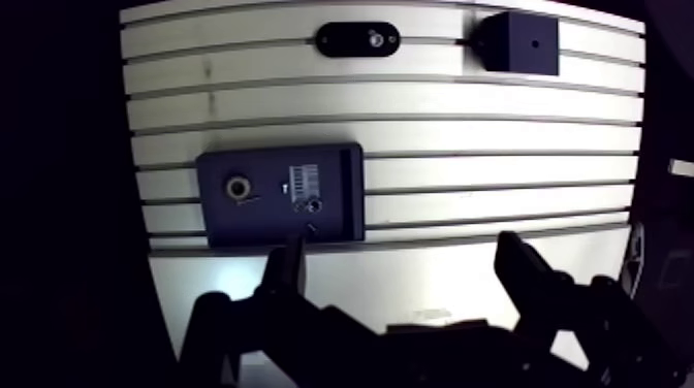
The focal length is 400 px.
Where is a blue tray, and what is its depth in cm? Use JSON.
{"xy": [357, 196], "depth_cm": 50.3}
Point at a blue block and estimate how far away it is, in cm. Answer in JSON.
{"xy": [510, 58], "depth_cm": 40.9}
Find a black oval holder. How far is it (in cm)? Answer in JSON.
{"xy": [341, 38], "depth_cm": 45.4}
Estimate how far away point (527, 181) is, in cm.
53.2
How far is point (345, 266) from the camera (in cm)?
55.2
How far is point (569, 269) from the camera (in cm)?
57.5
